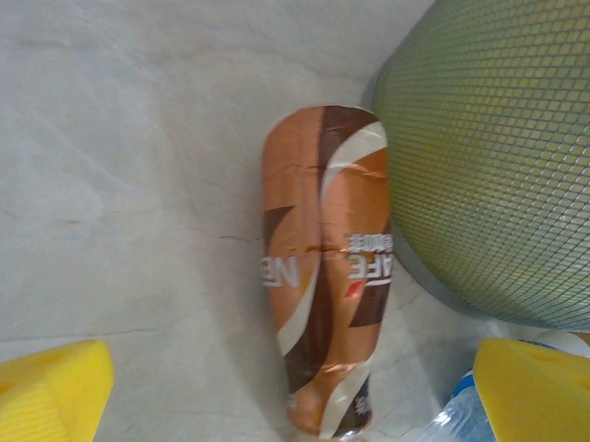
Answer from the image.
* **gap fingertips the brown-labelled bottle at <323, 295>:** 46 mm
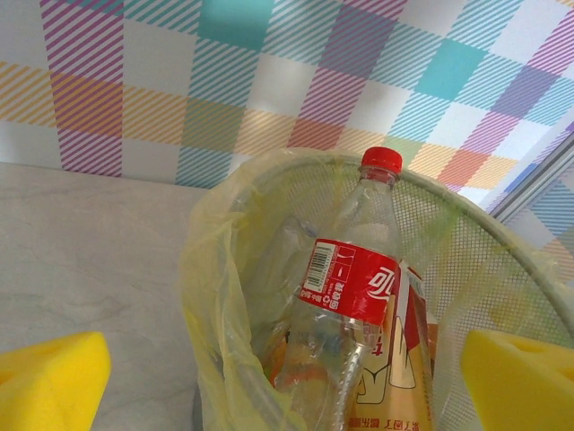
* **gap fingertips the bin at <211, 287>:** 87 mm
